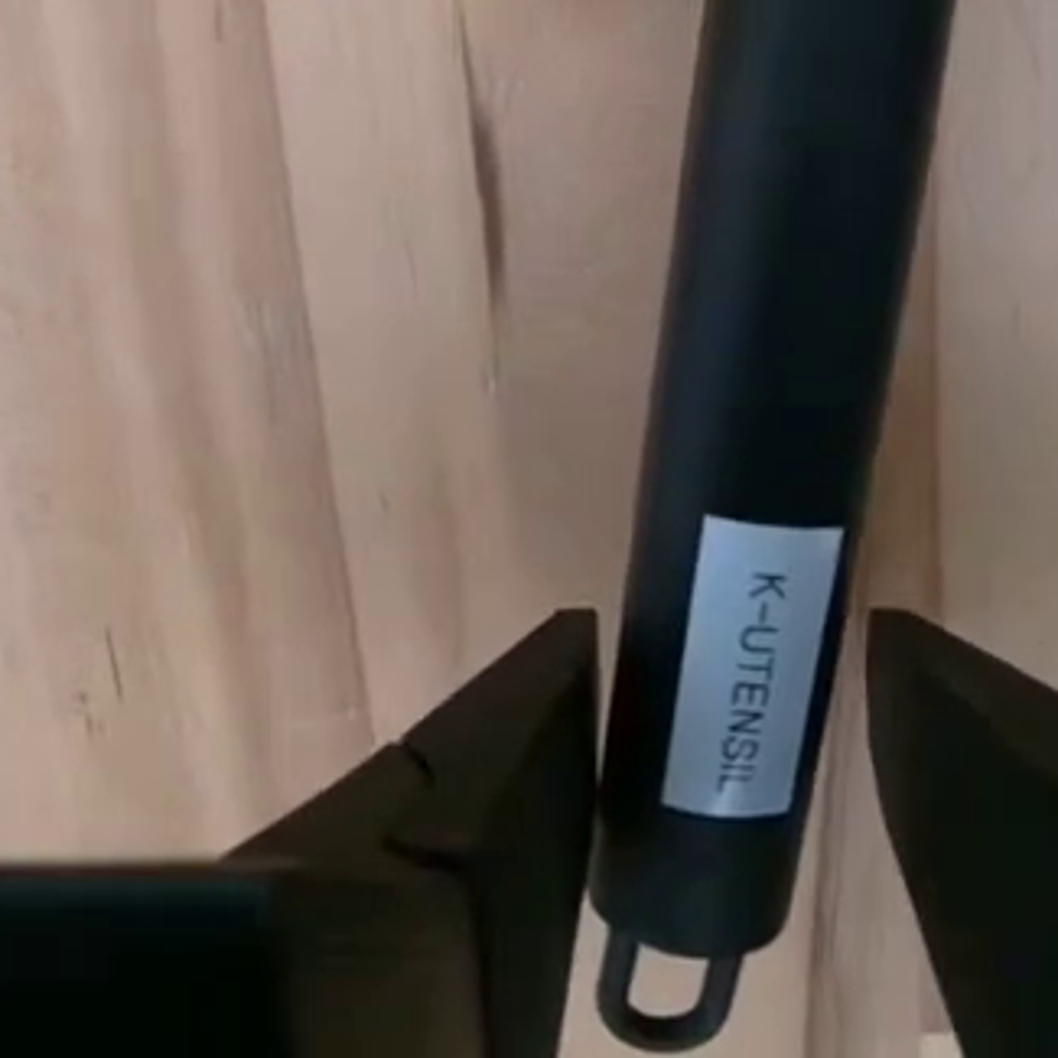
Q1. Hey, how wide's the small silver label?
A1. 1.1 cm.

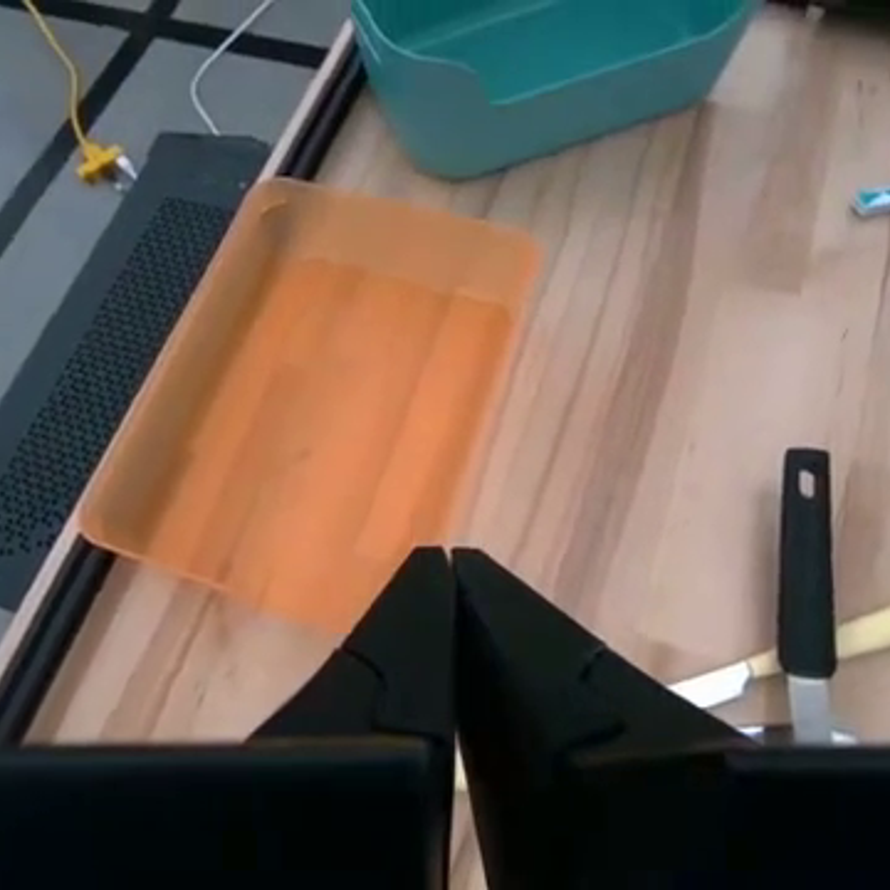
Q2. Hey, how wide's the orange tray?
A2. 19.2 cm.

